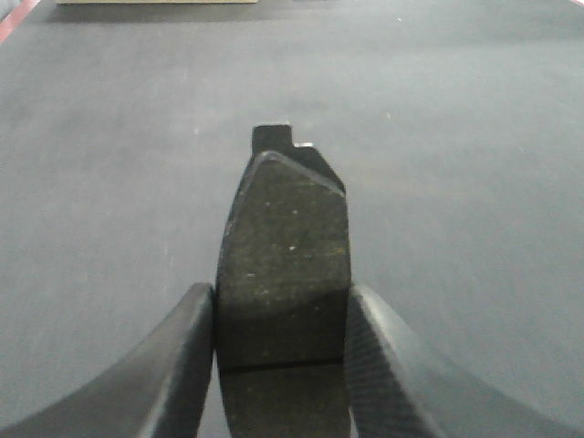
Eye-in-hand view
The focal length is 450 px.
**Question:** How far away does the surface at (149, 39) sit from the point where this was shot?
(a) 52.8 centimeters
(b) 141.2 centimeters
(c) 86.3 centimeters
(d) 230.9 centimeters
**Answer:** (c)

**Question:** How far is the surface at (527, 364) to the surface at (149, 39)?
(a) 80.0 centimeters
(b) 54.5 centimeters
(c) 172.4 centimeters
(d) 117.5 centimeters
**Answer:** (a)

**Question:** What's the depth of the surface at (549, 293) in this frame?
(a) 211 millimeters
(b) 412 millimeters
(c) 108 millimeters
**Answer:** (b)

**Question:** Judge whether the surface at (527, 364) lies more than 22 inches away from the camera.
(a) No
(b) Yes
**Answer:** (a)

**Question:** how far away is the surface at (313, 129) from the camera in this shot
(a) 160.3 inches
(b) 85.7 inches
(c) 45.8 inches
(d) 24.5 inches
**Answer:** (d)

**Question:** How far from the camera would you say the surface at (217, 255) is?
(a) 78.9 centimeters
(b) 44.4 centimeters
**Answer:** (b)

